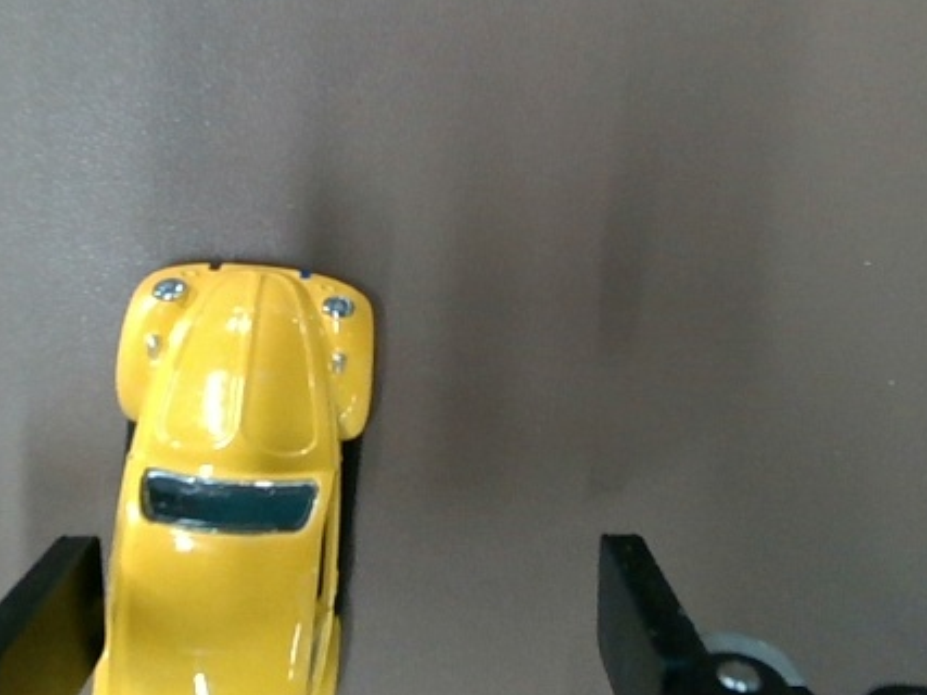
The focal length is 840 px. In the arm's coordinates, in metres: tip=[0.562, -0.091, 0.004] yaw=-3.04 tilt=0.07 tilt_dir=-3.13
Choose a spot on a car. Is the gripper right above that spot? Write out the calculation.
Car: pixel (231, 509)
Spot straight below the gripper: (352, 516)
Offset right in the picture ≈ -0.020 m
Offset up in the picture ≈ 0.017 m
Picture right, in the arm's axes = (cos(yaw), sin(yaw)) = (cos(-3.04), sin(-3.04)) = (-0.995, -0.101)
Picture up, in the arm's axes = (-sin(yaw), cos(yaw)) = (0.101, -0.995)
Move = offset right × picture right + offset up × picture up = -0.020 × (-0.995, -0.101) + 0.017 × (0.101, -0.995) = (0.022, -0.015) m
Goal = tip + move = (0.562, -0.091) + (0.022, -0.015) = (0.584, -0.106) m
Length of the move = √(0.022² + (-0.015)²) = 0.027 m
Lined up (within 0.02 m)? 0.027 ≥ 0.02, so no
